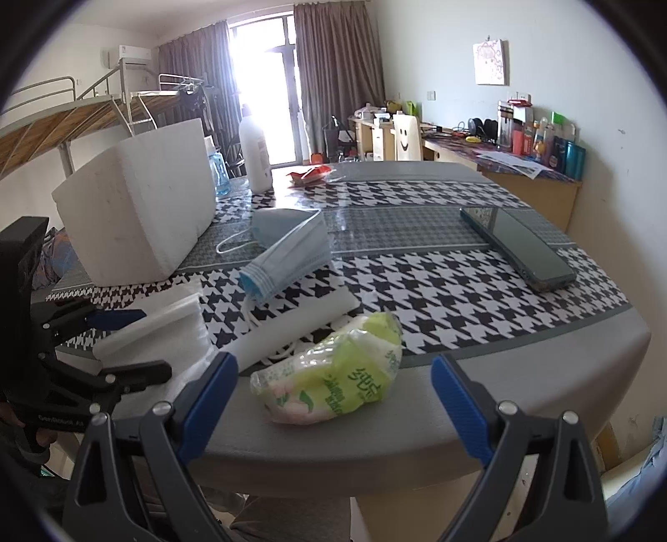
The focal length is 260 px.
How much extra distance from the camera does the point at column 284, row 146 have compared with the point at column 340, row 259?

323.6 cm

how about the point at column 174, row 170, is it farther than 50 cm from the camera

No

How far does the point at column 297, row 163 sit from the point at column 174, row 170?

383.9 cm

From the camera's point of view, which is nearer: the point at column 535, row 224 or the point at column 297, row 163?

The point at column 535, row 224

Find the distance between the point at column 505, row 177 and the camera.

55.9 cm

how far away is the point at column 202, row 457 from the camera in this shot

10.7 cm

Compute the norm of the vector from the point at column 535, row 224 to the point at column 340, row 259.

30.0 cm

